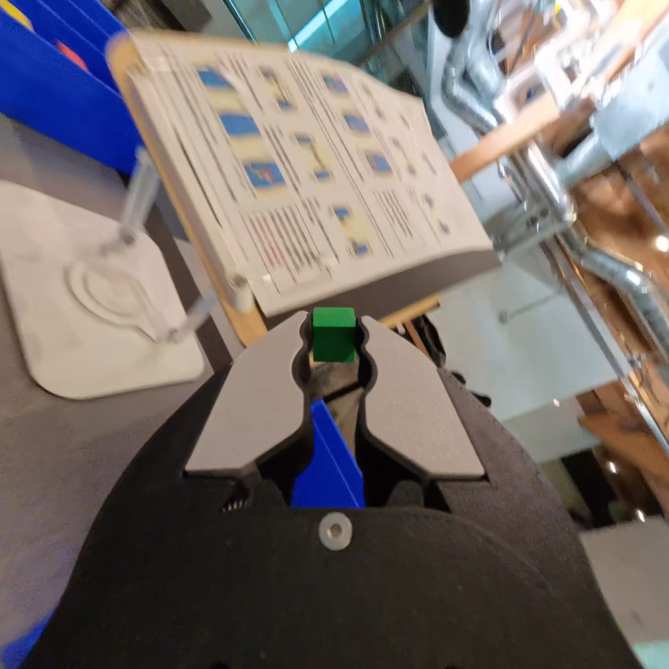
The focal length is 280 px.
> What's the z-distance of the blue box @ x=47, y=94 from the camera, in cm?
About 29.6cm from the camera.
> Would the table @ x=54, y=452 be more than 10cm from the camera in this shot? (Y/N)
Y.
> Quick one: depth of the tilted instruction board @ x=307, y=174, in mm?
That's 278mm.
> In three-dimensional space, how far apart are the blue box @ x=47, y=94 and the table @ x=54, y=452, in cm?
Roughly 36.4cm.
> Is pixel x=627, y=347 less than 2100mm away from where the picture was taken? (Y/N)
N.
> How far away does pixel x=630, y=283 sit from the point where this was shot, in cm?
239.6cm or so.
